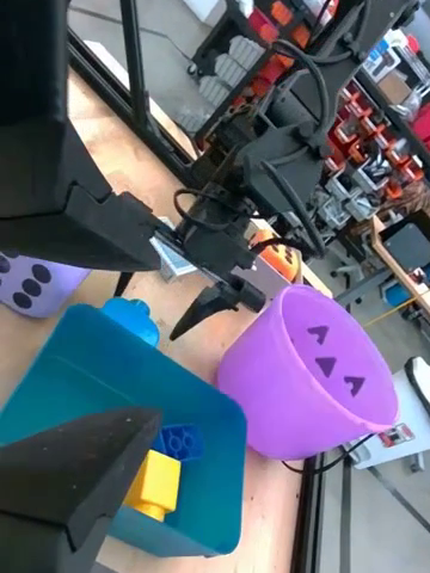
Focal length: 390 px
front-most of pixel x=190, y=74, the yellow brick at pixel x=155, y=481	The yellow brick at pixel x=155, y=481
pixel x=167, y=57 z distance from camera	4.0 m
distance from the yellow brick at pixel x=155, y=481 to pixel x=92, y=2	4.2 m
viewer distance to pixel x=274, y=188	0.3 m
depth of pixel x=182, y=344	0.4 m
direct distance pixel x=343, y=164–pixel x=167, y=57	2.7 m
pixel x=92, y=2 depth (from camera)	3.4 m
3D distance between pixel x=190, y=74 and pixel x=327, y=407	4.5 m
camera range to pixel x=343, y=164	2.1 m
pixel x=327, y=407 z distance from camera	0.3 m
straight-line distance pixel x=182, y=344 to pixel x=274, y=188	0.2 m
